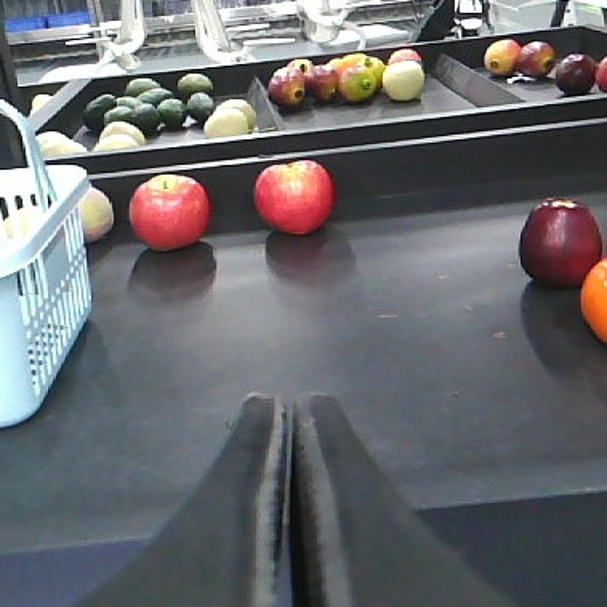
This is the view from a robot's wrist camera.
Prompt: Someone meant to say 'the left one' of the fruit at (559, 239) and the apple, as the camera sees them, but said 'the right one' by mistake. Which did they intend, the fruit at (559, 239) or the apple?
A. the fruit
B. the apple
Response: B

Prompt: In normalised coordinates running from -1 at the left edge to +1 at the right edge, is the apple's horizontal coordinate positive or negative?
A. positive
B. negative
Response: B

